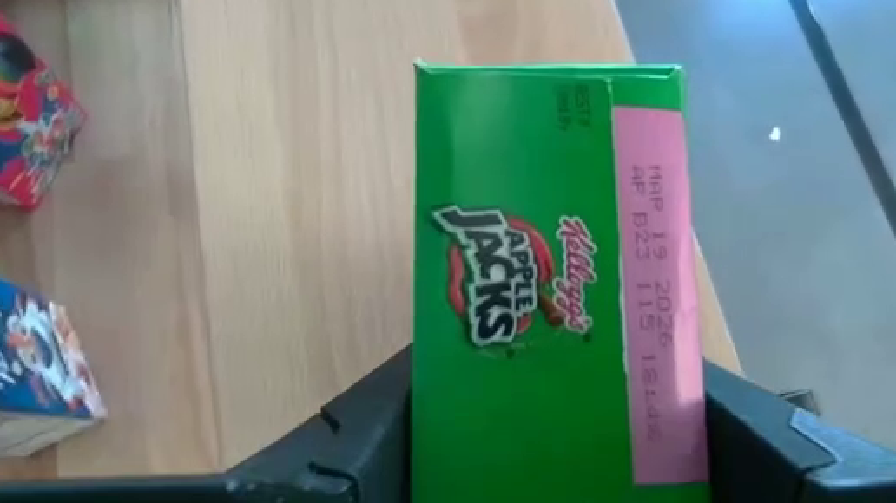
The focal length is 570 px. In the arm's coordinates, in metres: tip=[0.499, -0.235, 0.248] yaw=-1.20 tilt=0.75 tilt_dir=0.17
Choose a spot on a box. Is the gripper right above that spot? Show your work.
Box: at (14, 398)
Going straight down, the gripper lands at: (548, 361)
Error right in the image ≈ -0.185 m
Error up in the image ≈ 0.011 m (measured parallel to the ground, though from here the point appears below the landing spot)
Image right, in the arm's axes = (cos(yaw), sin(yaw)) = (cos(-1.20), sin(-1.20)) = (0.362, -0.932)
Image up, in the arm's axes = (-sin(yaw), cos(yaw)) = (0.932, 0.362)
Move = error right * image right + error up * image up = -0.185 * (0.362, -0.932) + 0.011 * (0.932, 0.362) = (-0.057, 0.176) m
Goal = tip + move = (0.499, -0.235) + (-0.057, 0.176) = (0.442, -0.059) m
Length of the move = sqrt((-0.057)^2 + 0.176^2) = 0.185 m
Lined up (within 0.02 m)? 0.185 >= 0.02, so no
